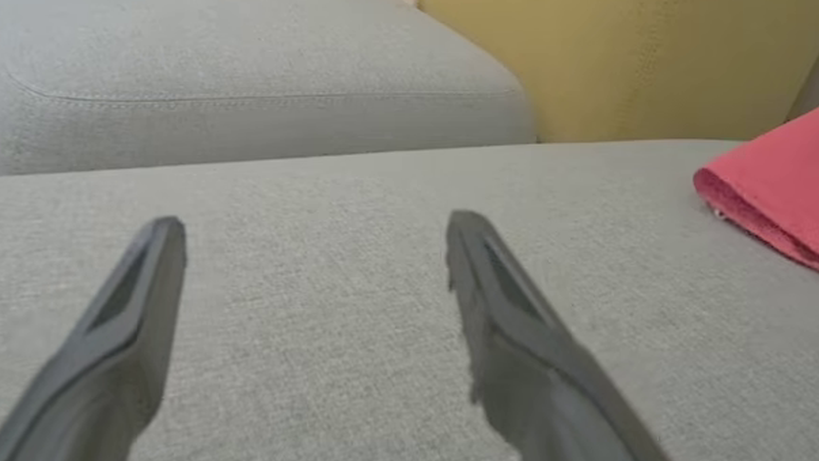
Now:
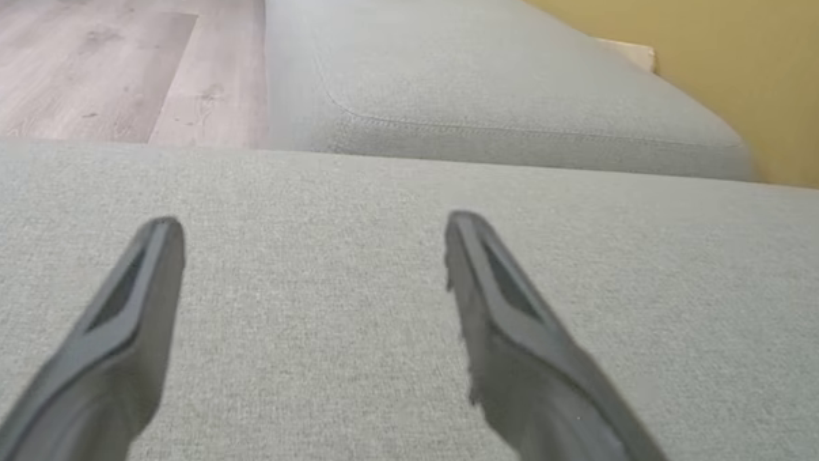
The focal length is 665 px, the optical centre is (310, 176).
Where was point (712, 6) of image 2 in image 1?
out of view
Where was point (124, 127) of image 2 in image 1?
out of view
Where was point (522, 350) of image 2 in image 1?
on the gripper
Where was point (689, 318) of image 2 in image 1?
out of view
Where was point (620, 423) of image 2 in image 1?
on the gripper
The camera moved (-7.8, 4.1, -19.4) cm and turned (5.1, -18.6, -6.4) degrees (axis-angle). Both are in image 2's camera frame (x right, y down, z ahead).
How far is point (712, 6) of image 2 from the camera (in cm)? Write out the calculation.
Same point in image 1: out of view, so can't triangulate
Estimated depth ≈ 96.3 cm
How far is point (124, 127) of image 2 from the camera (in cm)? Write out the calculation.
Same point in image 1: out of view, so can't triangulate
Estimated depth ≈ 145.3 cm
